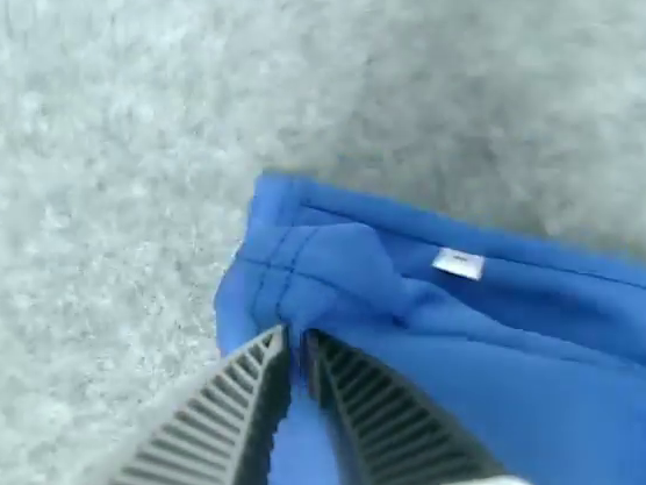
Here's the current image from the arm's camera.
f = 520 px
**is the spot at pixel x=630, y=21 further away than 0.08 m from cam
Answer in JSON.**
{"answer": true}

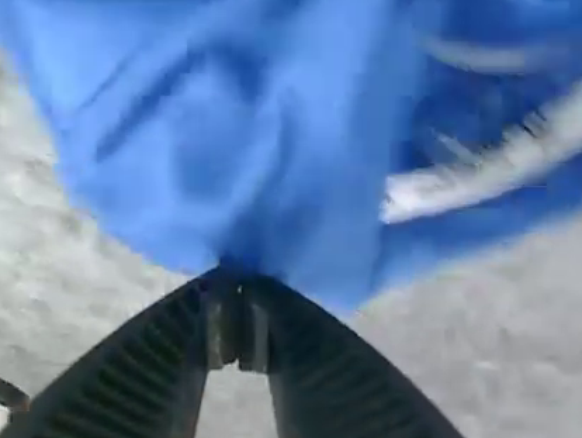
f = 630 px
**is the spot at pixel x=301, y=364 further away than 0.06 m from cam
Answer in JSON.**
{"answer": true}

